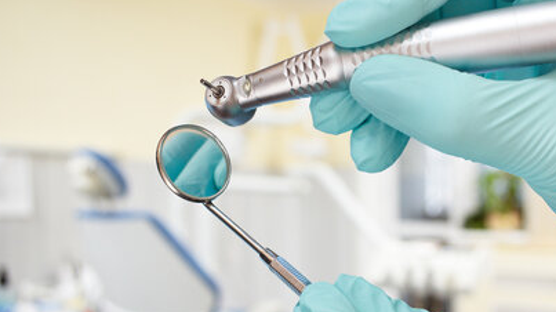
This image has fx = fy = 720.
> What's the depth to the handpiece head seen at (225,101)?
about 21.3 centimeters
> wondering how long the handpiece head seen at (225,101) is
about 1.7 centimeters
